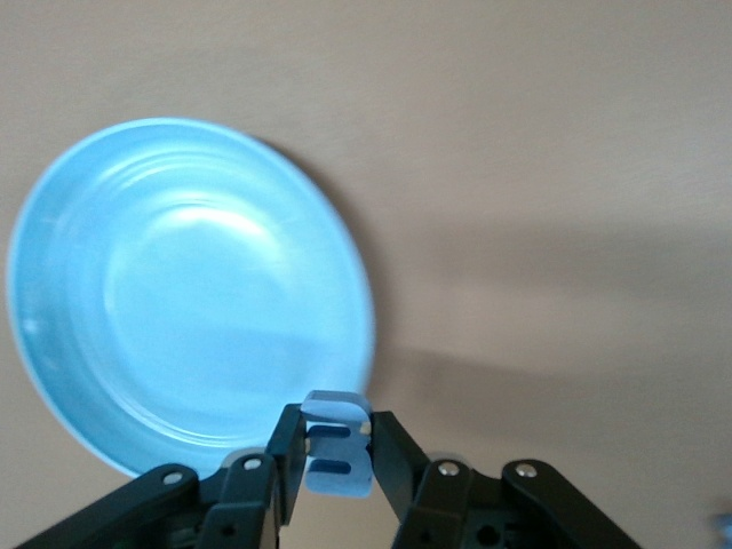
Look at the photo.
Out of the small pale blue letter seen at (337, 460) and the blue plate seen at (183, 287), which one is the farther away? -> The blue plate
